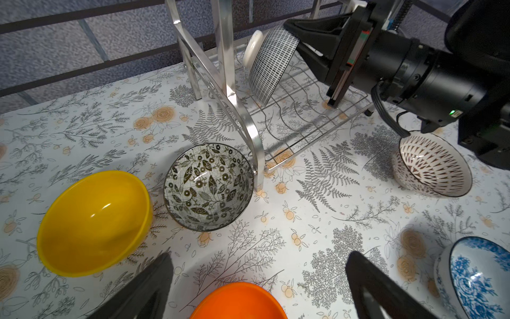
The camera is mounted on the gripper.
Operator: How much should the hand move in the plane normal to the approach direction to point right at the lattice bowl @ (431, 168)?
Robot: Right 32.5 centimetres and down 8.0 centimetres.
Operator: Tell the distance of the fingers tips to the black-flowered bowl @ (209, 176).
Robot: 21.3 centimetres.
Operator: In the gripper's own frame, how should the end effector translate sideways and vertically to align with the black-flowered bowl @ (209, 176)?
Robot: Left 7.8 centimetres and down 6.9 centimetres.
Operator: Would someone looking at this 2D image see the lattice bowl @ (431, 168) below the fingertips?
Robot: No.
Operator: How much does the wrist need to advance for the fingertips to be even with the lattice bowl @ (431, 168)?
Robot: 22.8 centimetres.
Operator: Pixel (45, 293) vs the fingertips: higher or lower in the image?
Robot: Lower.
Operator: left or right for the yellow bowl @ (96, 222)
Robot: Left.
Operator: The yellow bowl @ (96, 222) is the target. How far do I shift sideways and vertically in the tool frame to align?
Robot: Left 21.6 centimetres and down 9.1 centimetres.
